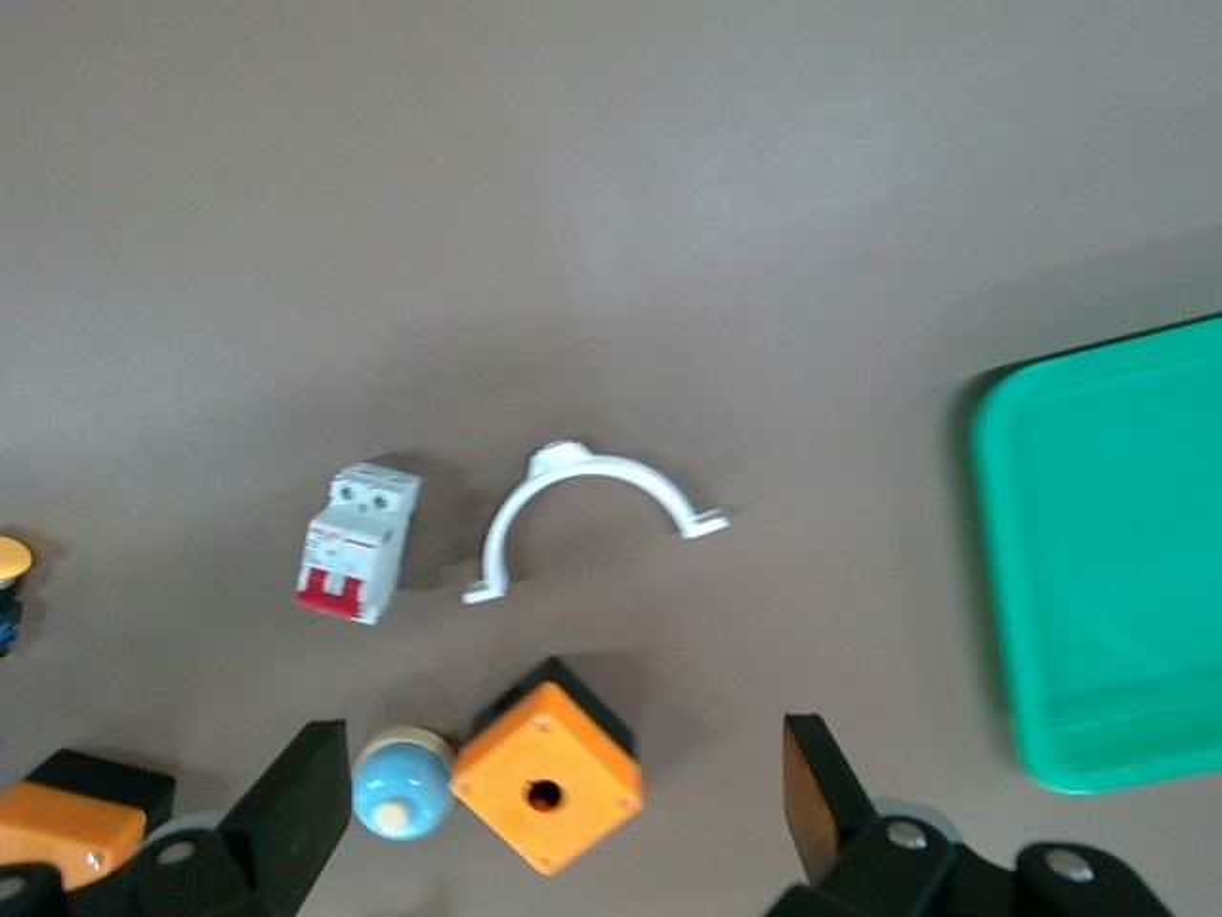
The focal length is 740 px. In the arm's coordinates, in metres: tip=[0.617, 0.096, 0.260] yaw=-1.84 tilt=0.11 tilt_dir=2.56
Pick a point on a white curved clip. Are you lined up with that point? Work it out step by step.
White curved clip: pixel (566, 459)
Where the gripper would land: (606, 472)
Offset right in the image ≈ -0.022 m
Offset up in the image ≈ 0.006 m
Image right, in the arm's axes = (cos(yaw), sin(yaw)) = (cos(-1.84), sin(-1.84)) = (-0.266, -0.964)
Image up, in the arm's axes = (-sin(yaw), cos(yaw)) = (0.964, -0.266)
Move = offset right × image right + offset up × image up = -0.022 × (-0.266, -0.964) + 0.006 × (0.964, -0.266) = (0.012, 0.020) m
New position = tip + move = (0.617, 0.096) + (0.012, 0.020) = (0.629, 0.116) m
Distance to move = √(0.012² + 0.020²) = 0.023 m
Lined up (within 0.02 m)? 0.023 ≥ 0.02, so no
